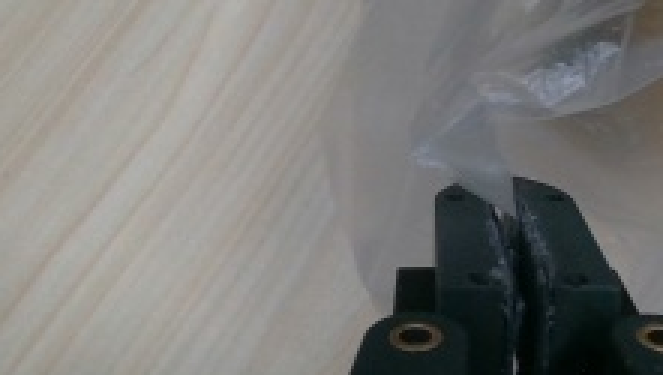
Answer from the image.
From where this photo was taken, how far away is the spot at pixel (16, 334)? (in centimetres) About 22.9 cm.
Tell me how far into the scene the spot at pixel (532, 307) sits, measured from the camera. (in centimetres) About 8.4 cm.
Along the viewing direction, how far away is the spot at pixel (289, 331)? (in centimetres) About 20.9 cm.
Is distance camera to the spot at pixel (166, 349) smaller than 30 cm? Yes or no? Yes.
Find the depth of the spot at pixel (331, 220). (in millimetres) About 220 mm.
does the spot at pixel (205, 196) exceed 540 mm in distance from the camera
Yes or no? No.
